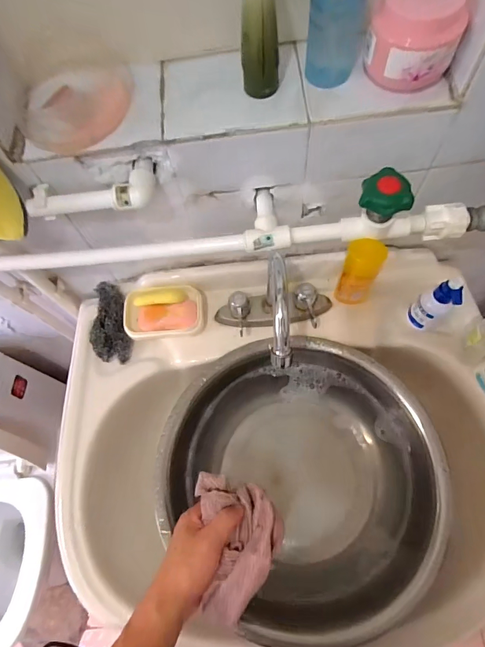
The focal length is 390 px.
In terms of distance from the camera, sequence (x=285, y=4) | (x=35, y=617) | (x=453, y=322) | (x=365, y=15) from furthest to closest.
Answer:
(x=35, y=617) > (x=453, y=322) > (x=285, y=4) > (x=365, y=15)

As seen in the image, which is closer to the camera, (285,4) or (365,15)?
(365,15)

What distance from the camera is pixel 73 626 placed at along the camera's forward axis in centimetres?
118.9

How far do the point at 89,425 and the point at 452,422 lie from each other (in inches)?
21.68

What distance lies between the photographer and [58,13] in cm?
43.5

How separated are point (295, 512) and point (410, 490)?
0.568 feet

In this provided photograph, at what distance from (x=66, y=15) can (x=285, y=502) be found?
2.314 ft

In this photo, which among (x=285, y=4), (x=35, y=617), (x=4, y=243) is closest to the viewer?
(x=285, y=4)

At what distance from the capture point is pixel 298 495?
609 mm

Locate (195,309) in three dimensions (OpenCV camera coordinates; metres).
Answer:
(-0.074, -0.022, 0.611)

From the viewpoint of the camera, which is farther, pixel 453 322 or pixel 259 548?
pixel 453 322

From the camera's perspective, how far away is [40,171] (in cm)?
42.5

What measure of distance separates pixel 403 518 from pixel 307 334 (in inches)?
11.59

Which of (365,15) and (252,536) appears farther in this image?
(252,536)

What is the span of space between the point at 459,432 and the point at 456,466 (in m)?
0.05

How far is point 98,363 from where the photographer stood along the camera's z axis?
1.997 feet

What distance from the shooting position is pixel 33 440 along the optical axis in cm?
92.2

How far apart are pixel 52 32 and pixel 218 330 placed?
426 millimetres

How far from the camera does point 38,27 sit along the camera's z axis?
42.4 centimetres

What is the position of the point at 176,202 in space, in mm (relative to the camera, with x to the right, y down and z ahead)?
(-83, -152, 488)

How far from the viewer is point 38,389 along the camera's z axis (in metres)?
0.90

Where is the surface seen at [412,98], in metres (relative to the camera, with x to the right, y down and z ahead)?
(0.174, -0.230, 0.397)

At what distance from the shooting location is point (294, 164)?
0.44 metres
